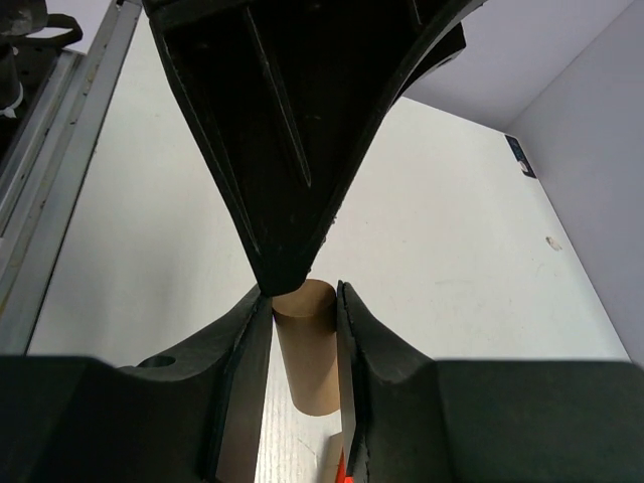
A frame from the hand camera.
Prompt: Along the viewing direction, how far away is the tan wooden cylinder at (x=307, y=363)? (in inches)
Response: Roughly 5.7 inches.

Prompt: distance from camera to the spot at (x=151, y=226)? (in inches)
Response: Roughly 13.9 inches.

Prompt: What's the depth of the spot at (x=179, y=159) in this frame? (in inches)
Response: Roughly 16.1 inches.

